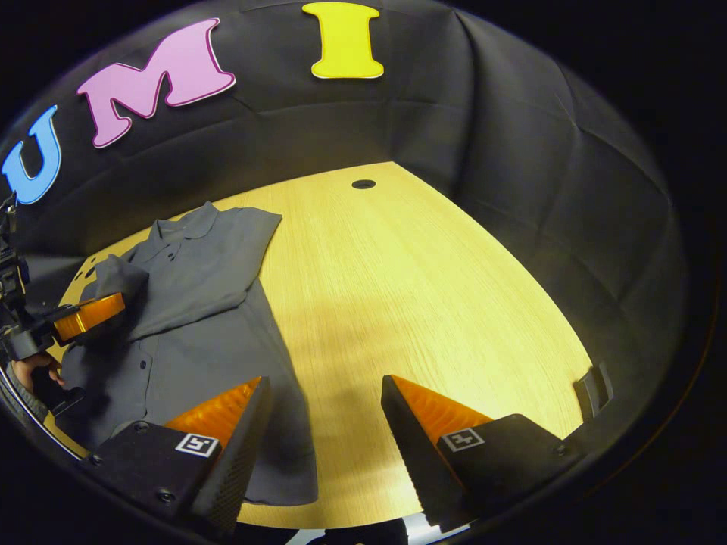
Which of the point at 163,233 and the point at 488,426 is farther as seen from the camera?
the point at 163,233

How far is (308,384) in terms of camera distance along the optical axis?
20.2 centimetres

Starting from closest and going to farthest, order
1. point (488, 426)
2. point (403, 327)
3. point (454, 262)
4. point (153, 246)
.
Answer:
point (488, 426) → point (403, 327) → point (454, 262) → point (153, 246)

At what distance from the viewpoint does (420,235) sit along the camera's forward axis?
1.193 feet

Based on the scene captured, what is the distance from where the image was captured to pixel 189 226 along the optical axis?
17.58 inches

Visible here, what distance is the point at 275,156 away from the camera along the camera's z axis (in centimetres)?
49.3

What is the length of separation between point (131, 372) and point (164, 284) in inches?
7.23

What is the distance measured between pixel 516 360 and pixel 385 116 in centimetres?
61.5

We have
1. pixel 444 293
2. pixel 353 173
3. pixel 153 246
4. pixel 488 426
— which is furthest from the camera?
pixel 353 173

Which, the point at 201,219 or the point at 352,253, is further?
the point at 201,219

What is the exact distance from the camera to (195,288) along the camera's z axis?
284mm

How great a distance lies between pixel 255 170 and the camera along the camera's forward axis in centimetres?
50.5

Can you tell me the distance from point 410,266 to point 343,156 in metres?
0.427

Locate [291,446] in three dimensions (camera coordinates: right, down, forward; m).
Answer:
(-0.052, 0.169, 0.150)

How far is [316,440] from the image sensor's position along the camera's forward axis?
0.159 m

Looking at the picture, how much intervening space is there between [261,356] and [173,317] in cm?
15.1

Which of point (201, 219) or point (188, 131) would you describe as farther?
point (201, 219)

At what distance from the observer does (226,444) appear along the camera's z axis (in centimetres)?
5.9

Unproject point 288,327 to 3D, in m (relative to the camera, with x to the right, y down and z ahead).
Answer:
(-0.082, 0.069, 0.253)

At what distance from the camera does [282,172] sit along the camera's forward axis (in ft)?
1.784

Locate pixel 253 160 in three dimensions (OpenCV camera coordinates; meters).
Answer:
(-0.248, -0.308, 0.479)

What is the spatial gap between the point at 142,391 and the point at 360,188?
0.572m

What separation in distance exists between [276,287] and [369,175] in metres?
0.411
